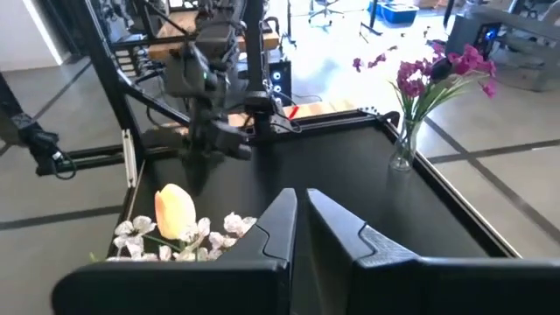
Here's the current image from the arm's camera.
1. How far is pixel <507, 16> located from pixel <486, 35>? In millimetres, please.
224 mm.
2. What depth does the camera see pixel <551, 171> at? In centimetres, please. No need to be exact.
185 cm.
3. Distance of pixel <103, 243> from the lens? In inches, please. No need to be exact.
63 in.
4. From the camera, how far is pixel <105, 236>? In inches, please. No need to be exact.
65 in.
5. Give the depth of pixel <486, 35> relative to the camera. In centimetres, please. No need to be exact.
300 cm.
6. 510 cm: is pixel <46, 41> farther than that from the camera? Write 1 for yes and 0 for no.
0
